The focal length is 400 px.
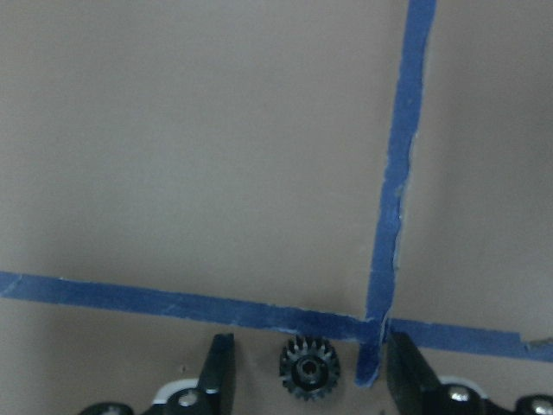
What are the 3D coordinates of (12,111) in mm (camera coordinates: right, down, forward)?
(-99, -37, 149)

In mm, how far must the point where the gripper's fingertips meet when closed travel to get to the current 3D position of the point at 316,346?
13

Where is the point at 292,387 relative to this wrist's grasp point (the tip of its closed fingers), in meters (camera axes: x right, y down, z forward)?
(-0.007, 0.008, -0.012)

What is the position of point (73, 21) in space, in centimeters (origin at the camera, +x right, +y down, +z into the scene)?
(-7.6, -6.9, 14.7)

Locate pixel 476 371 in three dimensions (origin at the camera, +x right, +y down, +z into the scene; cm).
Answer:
(7.5, 6.2, 15.2)

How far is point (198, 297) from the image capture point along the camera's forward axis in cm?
15.2

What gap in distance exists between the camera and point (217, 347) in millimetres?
142

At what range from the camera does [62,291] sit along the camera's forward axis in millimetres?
153

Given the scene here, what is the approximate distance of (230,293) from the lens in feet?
0.50

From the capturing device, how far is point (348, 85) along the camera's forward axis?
0.481ft

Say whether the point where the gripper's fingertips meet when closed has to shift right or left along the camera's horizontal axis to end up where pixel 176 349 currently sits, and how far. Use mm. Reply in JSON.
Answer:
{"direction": "left", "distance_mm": 51}

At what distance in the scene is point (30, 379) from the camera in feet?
0.51

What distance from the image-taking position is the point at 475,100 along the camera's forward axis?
0.15m

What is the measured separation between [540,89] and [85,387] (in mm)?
204

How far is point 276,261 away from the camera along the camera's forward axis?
0.494 feet

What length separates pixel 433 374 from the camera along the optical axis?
120mm

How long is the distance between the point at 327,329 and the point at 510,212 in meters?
0.08

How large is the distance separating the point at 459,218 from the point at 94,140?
0.14 meters

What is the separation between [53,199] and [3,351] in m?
0.06

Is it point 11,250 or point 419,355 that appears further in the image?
point 11,250

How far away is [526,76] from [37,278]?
0.20 meters
